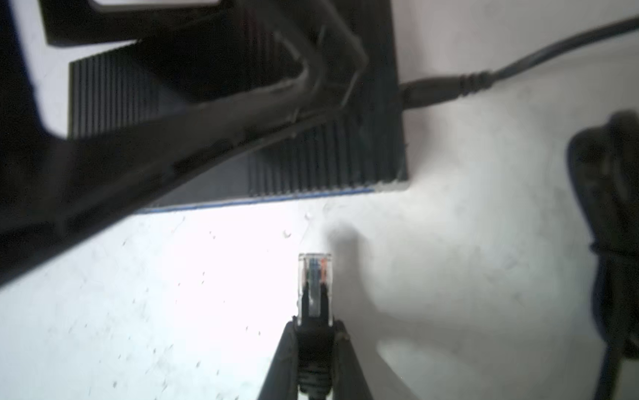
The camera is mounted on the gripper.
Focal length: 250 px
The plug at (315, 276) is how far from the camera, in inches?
Around 3.3 inches.
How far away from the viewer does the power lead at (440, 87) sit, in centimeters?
Around 8.7 centimeters.
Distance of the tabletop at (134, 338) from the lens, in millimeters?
Around 128 millimeters.
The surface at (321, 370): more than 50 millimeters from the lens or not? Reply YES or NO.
YES.
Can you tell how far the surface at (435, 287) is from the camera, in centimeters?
Around 9.1 centimeters.
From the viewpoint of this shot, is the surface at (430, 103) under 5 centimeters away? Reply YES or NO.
NO.
